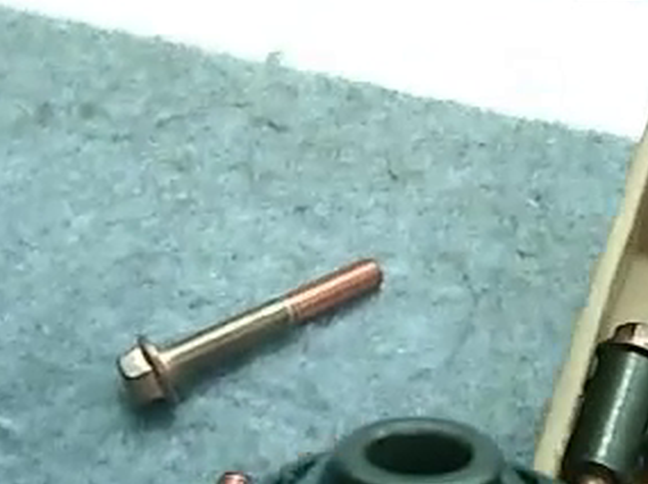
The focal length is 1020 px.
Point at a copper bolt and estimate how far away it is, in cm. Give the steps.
Pixel: (153, 369)
Edges: (124, 380), (356, 299)
Size in the image = √((356 - 124)² + (380 - 299)²) = 246 px
True size ≈ 6.8 cm
Depth = focal length · true size / size in the image = 1020 · 6.8 / 246 = 28.2 cm
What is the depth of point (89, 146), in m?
0.323
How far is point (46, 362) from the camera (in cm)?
28.0
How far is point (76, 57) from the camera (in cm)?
34.4
